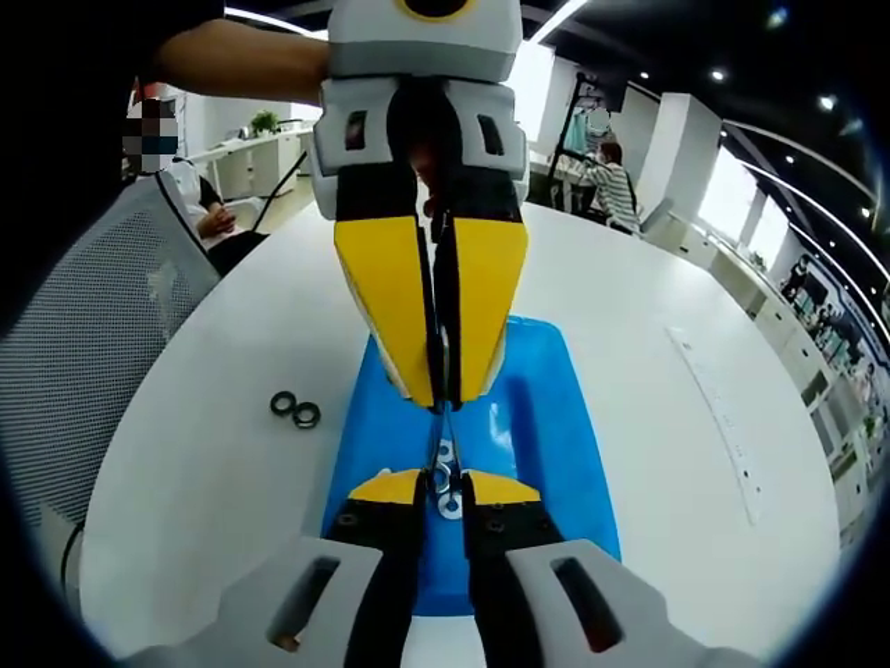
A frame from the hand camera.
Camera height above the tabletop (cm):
16
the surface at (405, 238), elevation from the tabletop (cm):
14
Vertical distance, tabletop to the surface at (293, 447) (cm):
0
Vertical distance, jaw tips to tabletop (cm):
4
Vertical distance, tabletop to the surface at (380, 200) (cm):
14
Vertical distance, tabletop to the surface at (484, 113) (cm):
17
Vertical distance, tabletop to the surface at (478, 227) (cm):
14
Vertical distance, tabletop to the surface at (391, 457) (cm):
0
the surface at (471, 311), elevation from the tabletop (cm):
12
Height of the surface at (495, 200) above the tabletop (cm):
14
